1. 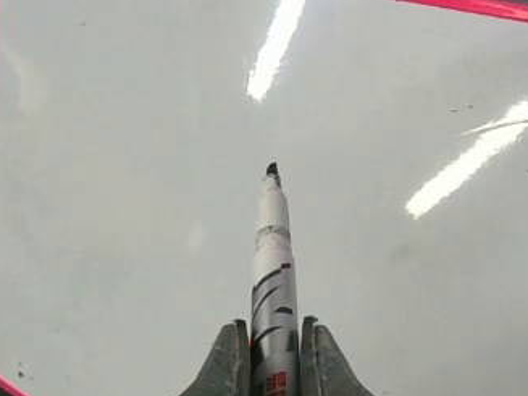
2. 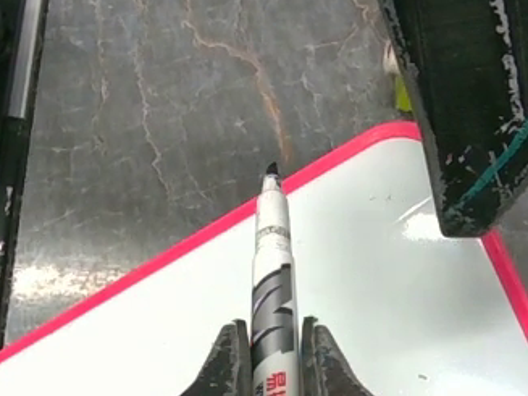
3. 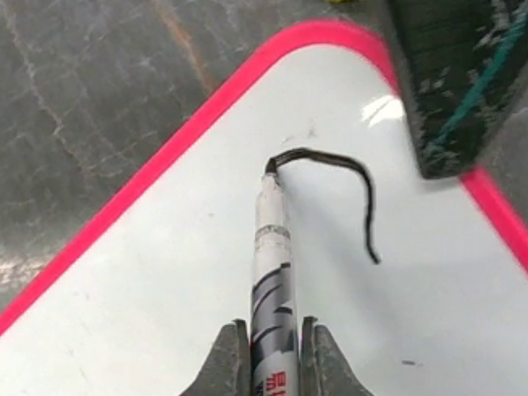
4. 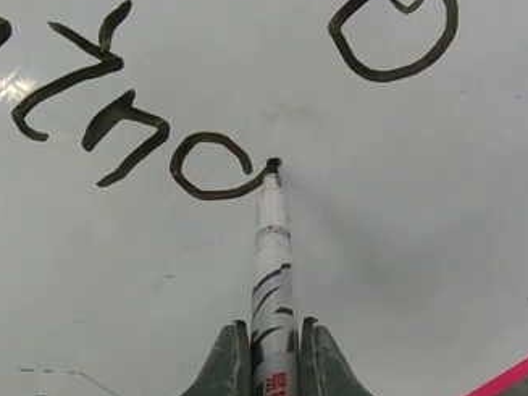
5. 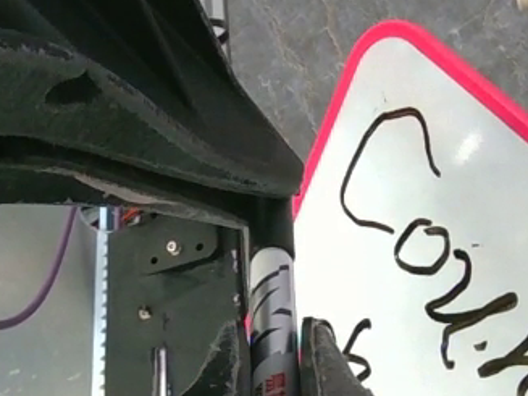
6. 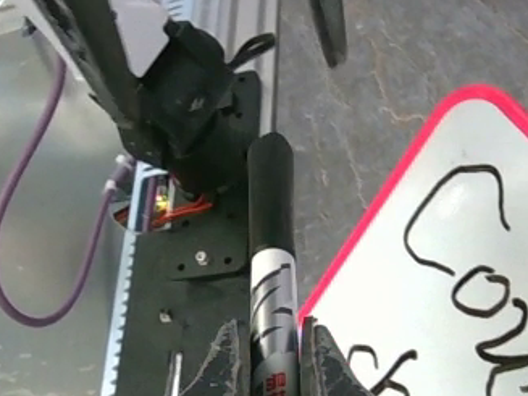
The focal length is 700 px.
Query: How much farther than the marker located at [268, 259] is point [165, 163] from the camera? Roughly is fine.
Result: 359 mm
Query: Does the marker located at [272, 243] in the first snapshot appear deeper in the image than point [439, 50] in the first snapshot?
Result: No
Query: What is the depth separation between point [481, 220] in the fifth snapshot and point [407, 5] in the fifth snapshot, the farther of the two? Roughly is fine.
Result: 311 mm
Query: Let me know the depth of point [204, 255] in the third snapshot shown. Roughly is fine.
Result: 208 mm
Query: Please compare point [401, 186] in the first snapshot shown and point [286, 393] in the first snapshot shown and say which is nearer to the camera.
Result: Point [286, 393] in the first snapshot shown
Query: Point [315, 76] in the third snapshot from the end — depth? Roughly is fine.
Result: 171 mm
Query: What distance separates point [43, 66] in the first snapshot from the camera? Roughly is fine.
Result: 414 mm
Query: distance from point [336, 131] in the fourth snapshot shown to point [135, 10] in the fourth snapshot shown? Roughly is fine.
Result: 56 mm
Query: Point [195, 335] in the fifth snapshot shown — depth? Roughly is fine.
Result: 492 mm
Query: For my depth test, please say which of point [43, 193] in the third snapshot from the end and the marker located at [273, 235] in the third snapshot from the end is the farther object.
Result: Point [43, 193] in the third snapshot from the end
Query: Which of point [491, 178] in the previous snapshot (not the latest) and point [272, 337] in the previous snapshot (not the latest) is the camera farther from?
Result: Point [491, 178] in the previous snapshot (not the latest)
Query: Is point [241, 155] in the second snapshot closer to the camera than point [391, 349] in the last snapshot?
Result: No
